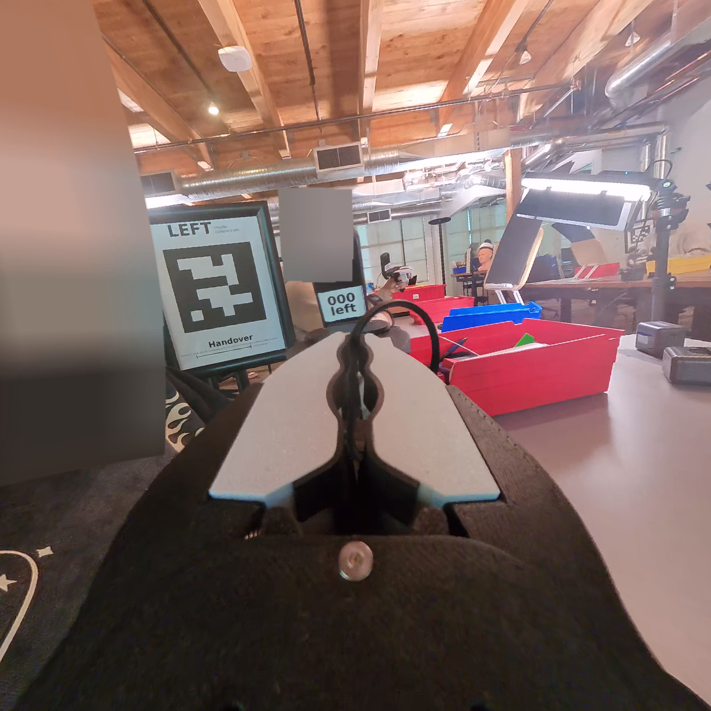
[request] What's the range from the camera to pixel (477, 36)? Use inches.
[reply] 122.1 in.
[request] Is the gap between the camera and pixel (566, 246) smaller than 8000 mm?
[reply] Yes.
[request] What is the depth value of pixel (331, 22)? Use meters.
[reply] 2.859 m.
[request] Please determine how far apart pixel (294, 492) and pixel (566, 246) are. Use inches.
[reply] 244.6 in.
